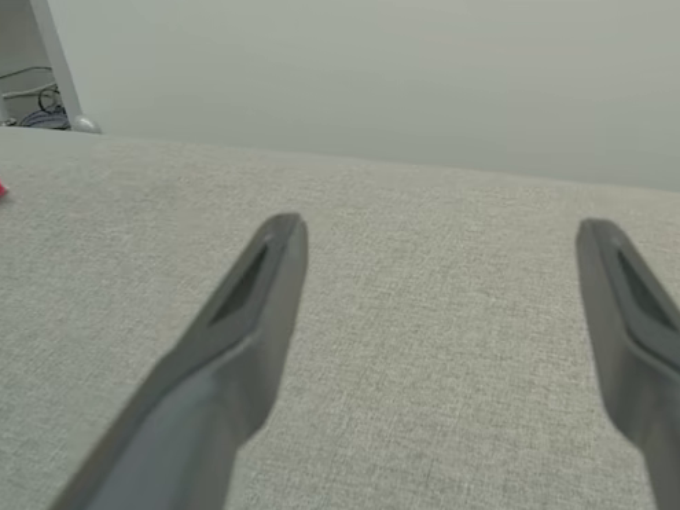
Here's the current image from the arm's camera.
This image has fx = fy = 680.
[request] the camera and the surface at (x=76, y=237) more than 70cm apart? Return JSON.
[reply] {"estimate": false}
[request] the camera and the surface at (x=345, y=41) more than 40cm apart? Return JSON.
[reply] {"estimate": true}
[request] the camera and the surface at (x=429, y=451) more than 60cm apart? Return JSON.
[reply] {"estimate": false}
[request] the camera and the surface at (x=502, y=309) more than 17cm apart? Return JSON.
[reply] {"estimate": true}
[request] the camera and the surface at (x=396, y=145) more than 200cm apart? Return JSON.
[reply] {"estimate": false}
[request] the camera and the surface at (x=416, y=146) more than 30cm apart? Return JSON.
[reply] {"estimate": true}
